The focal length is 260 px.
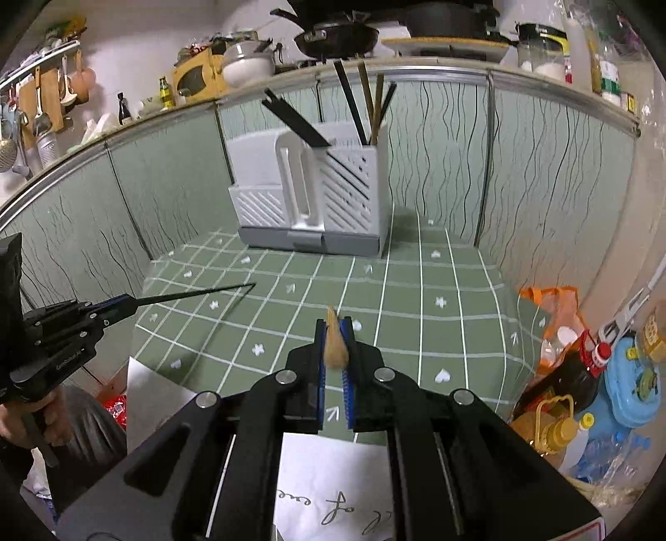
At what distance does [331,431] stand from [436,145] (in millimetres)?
617

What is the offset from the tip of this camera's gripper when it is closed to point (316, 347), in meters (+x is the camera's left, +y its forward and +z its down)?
(0.006, -0.030, -0.004)

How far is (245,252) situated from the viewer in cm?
42.1

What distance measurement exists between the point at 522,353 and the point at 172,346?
0.432 meters

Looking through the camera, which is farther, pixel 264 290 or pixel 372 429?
pixel 264 290

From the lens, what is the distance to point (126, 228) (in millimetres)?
609

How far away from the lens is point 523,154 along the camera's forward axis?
41.8 centimetres

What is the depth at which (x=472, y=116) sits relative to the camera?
17.54 inches

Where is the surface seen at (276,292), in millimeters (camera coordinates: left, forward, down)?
(72, 335, 35)

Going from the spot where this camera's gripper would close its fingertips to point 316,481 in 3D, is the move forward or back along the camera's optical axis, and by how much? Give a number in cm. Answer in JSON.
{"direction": "forward", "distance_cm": 2.3}

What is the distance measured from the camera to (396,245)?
0.393 m

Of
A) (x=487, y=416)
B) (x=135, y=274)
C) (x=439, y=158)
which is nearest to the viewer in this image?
(x=487, y=416)

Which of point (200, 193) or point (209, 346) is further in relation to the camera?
point (200, 193)

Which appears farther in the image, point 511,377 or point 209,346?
point 209,346

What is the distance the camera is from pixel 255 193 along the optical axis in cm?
36.7

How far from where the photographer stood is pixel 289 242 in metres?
0.393

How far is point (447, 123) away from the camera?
1.610ft

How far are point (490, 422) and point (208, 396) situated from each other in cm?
8.6

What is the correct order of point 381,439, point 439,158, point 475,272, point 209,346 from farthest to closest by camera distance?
1. point 439,158
2. point 475,272
3. point 209,346
4. point 381,439

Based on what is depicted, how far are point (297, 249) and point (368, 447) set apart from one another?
0.975 feet

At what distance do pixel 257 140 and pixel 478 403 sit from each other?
38.5 centimetres

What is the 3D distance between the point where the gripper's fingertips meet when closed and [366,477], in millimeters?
136

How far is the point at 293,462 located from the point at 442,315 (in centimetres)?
22.1

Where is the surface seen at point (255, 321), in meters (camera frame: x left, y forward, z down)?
(0.091, 0.296, 0.068)

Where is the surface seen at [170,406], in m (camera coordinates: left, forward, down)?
(0.174, 0.206, 0.153)

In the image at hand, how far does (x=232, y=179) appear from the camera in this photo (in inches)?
37.90

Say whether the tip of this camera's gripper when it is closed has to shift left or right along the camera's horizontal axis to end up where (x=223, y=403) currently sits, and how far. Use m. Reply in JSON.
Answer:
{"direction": "left", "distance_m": 0.035}
